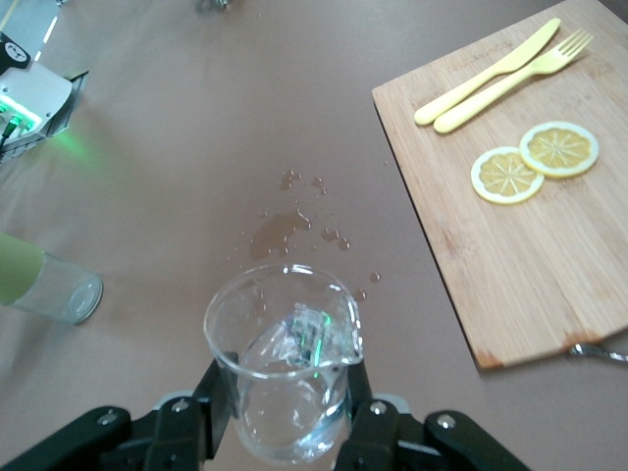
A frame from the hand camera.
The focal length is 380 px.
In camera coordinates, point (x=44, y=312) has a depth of 0.453 meters.
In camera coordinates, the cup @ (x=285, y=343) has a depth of 0.175 meters.
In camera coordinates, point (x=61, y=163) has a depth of 0.717 meters.
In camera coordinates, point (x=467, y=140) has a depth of 0.362 meters.
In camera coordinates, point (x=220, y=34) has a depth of 0.702 meters.
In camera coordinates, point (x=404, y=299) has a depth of 0.334 meters.
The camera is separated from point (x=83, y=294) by 0.478 meters.
